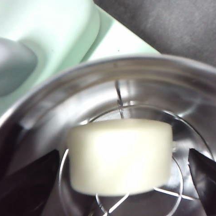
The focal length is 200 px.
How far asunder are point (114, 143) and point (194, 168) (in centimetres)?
4.9

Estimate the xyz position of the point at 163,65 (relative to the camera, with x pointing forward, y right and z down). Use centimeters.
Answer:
(8.5, 2.3, -1.8)

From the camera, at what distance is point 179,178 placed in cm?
14.0

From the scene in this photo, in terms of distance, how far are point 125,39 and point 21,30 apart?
73mm

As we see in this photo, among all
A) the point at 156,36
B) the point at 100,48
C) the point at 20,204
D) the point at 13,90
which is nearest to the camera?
the point at 20,204

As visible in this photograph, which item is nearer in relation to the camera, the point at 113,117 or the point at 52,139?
the point at 52,139

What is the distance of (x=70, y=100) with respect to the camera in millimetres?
104

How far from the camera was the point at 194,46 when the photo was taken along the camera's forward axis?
220 mm

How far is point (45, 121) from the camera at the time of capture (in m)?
0.105

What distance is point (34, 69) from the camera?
137 millimetres

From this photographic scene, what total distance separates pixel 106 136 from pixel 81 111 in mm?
29

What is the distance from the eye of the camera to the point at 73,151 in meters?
0.108

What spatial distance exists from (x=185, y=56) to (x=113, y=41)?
10.3 centimetres

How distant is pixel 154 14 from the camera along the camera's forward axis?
0.223 m

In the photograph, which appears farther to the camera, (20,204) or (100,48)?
(100,48)

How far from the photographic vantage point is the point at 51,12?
13.3cm

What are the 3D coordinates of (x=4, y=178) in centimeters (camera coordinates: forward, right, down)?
(10.1, -4.9, 3.3)
